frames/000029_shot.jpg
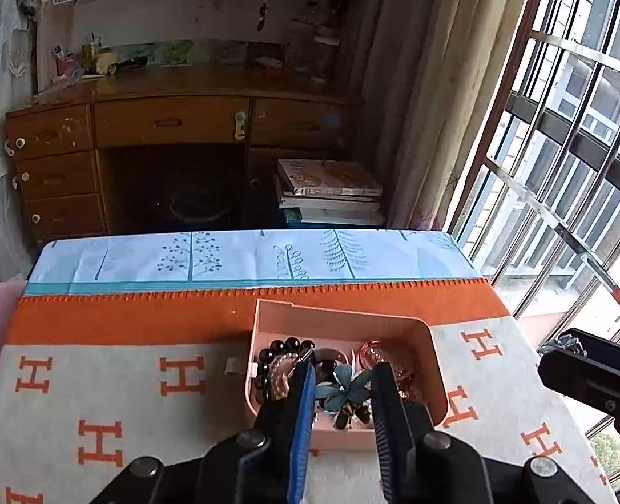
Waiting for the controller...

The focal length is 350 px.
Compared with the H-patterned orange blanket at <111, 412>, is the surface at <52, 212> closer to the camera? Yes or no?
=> No.
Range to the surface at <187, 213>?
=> 1260 mm.
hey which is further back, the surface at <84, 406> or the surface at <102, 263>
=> The surface at <102, 263>.
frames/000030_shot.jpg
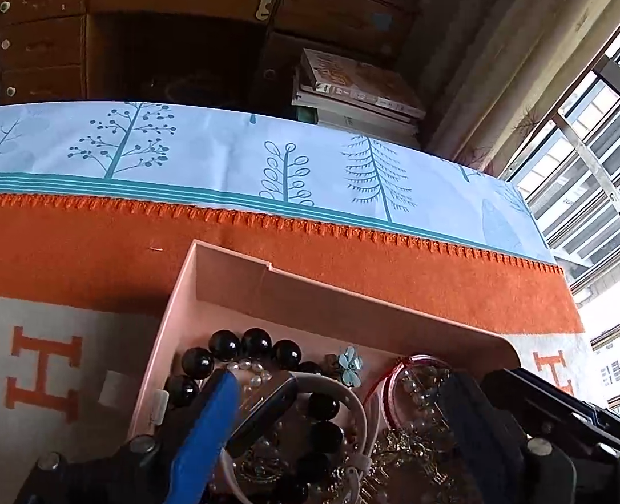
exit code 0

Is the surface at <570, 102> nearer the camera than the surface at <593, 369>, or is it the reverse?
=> The surface at <593, 369>.
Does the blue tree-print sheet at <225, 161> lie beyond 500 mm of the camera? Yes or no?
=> No.
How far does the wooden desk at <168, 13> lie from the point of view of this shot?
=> 660 mm.
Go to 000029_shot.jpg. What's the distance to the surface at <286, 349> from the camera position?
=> 334 mm.
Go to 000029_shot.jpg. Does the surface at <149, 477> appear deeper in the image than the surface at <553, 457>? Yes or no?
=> No.
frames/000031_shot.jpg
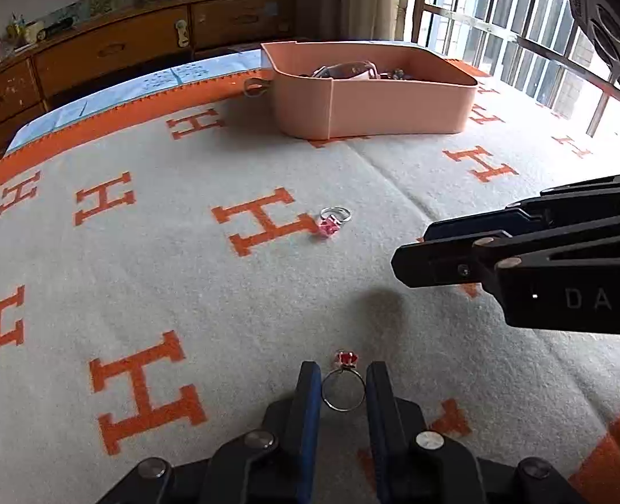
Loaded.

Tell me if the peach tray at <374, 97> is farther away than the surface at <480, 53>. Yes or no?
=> No.
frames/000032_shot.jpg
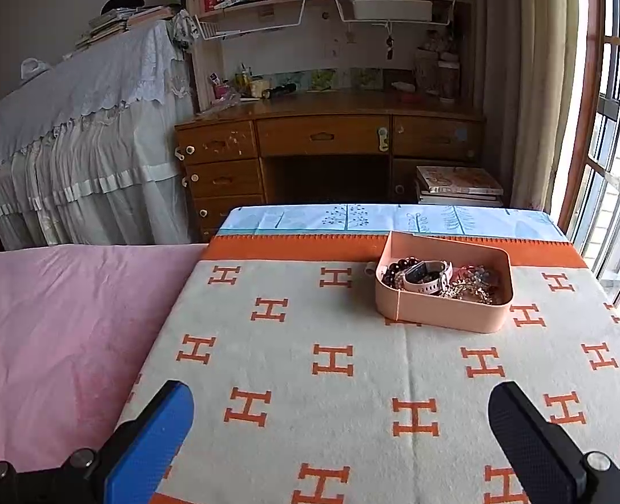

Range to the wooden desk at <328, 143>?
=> 1231 mm.
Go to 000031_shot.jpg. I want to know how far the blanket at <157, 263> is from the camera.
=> 167 mm.
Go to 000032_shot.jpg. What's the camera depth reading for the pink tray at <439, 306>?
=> 383 mm.
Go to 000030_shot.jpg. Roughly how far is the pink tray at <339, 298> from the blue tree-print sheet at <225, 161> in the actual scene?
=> 147 mm.
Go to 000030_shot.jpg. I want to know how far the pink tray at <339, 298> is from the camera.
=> 154 mm.
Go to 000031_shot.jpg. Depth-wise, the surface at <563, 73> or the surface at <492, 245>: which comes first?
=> The surface at <492, 245>.
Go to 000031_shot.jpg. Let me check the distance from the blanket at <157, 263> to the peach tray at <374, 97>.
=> 182 mm.
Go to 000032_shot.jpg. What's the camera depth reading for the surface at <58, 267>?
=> 859 mm.
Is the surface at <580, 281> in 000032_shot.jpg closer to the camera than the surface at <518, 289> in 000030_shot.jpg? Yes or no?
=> No.
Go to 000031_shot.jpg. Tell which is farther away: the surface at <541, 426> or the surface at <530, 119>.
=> The surface at <530, 119>.
